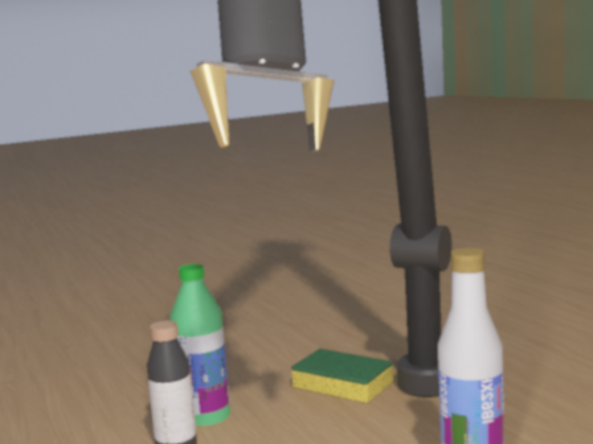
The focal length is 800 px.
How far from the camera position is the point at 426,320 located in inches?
38.76

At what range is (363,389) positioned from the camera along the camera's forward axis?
0.984m

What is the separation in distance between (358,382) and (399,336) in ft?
0.770

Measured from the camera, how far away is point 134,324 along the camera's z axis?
1.336 m

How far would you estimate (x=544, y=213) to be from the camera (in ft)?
6.410

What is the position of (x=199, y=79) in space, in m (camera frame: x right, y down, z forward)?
(-0.076, -0.111, 0.622)

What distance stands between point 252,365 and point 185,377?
0.852 ft

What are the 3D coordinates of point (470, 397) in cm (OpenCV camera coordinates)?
(16.3, 16.4, 76.3)

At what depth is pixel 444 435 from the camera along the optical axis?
0.793 m

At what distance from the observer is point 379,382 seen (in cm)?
100.8

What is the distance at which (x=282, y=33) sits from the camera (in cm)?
64.6

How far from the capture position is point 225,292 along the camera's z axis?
1.482 meters

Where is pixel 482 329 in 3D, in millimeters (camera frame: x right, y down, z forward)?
(173, 101, 758)

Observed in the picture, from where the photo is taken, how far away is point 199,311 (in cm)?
92.9
